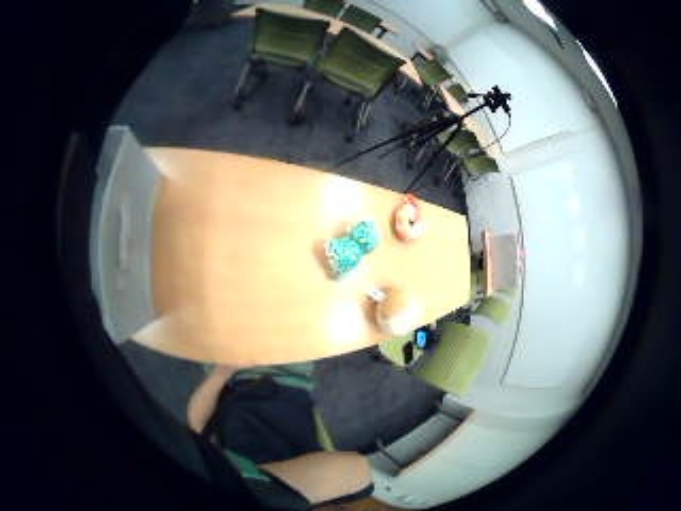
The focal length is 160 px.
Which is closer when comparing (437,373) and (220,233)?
(220,233)

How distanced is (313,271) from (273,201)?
7.14 inches

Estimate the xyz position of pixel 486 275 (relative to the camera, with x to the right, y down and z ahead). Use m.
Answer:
(1.023, 0.217, 0.913)

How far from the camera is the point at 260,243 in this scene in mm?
308

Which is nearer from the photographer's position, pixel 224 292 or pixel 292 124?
pixel 224 292

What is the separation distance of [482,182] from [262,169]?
131.06 inches

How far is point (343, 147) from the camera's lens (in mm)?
1348

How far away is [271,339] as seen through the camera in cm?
29.5

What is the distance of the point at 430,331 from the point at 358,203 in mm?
1031

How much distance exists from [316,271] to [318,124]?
148.9cm

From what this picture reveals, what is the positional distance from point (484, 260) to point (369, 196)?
43.15 inches

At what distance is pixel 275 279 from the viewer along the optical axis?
0.316 metres

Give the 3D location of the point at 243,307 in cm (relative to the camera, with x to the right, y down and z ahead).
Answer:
(-20.6, 12.5, 27.8)

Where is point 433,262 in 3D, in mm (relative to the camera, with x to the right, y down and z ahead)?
(338, 66, 573)

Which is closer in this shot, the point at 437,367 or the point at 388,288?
the point at 388,288

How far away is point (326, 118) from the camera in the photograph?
129.6 cm

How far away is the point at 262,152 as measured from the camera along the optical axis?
0.996 metres

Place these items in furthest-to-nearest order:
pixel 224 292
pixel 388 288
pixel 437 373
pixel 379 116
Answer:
pixel 379 116
pixel 437 373
pixel 388 288
pixel 224 292

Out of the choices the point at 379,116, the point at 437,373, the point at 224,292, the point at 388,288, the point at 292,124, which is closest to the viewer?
the point at 224,292

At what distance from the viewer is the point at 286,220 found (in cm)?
33.9

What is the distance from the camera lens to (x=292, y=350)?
31.3 centimetres

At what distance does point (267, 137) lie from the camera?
1014 millimetres

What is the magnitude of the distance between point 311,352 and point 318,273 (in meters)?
0.193
